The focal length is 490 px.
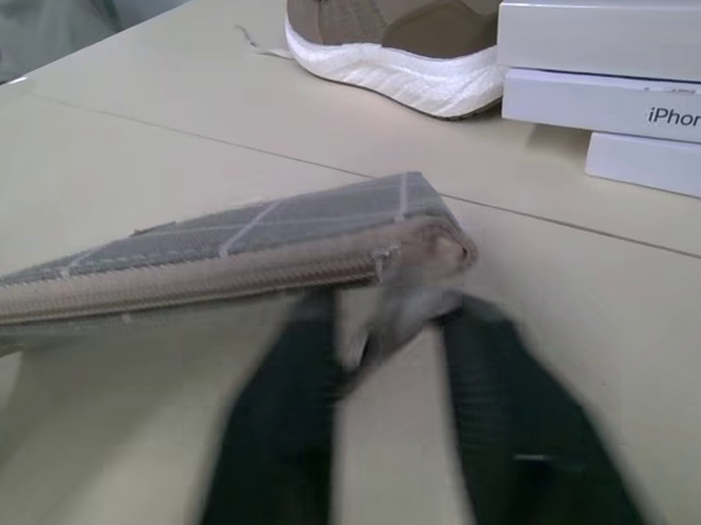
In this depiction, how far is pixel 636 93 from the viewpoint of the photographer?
9.70 inches

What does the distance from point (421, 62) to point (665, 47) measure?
14.6 centimetres

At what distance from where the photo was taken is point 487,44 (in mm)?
315

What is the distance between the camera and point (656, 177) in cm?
26.1

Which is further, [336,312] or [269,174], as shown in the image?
[269,174]

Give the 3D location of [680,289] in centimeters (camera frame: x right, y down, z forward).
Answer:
(14.2, 1.2, 21.4)

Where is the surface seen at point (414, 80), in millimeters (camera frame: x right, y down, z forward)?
(44, -127, 343)

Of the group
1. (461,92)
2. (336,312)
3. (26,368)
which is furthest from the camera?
(461,92)

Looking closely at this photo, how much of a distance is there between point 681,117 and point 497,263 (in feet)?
0.375

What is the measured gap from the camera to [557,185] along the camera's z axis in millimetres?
279

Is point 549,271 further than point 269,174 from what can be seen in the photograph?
No

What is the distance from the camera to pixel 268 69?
1.543ft

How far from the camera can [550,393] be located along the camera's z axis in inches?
2.69

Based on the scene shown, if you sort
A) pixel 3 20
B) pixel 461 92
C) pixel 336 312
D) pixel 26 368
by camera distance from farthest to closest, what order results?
1. pixel 3 20
2. pixel 461 92
3. pixel 26 368
4. pixel 336 312

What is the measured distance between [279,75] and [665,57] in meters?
0.314

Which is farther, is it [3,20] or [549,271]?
[3,20]

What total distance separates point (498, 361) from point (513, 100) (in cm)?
24.4

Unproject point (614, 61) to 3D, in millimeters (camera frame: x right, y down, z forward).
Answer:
(132, -101, 249)

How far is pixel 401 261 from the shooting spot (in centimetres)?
8.6

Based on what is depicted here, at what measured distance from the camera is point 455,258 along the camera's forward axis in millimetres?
87

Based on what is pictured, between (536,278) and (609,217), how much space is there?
6.0 centimetres

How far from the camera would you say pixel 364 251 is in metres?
0.085
